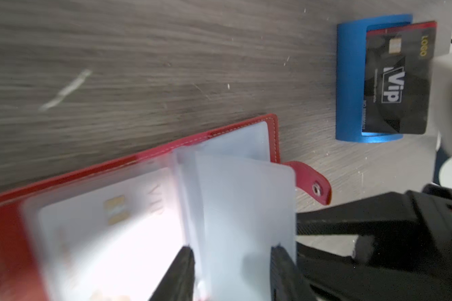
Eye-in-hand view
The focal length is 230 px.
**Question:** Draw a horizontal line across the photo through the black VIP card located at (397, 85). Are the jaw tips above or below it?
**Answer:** In the photo, the jaw tips are below the black VIP card located at (397, 85).

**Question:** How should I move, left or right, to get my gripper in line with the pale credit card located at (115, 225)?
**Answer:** Hmm, left.

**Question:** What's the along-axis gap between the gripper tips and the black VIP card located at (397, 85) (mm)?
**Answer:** 135 mm more.

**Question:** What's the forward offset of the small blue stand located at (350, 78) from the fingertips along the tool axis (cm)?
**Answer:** Estimated 14.7 cm.

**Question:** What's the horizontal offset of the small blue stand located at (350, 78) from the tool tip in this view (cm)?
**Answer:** 11.6 cm right, more or less.

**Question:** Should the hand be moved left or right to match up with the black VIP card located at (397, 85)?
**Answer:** Right, as far as I can tell.

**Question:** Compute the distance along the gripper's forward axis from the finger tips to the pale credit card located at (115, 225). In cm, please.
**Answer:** About 1.7 cm along the axis.

